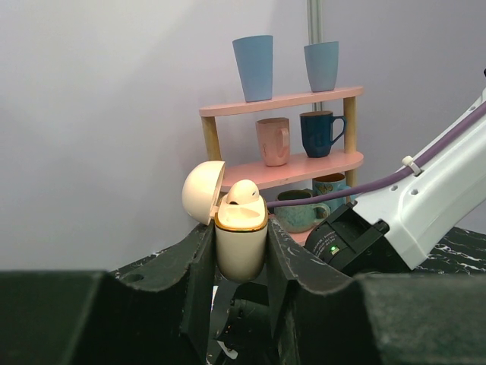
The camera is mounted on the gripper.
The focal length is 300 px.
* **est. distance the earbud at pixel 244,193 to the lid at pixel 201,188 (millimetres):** 19
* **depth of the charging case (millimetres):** 116
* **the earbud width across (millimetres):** 14
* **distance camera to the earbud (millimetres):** 125
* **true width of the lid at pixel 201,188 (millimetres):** 16
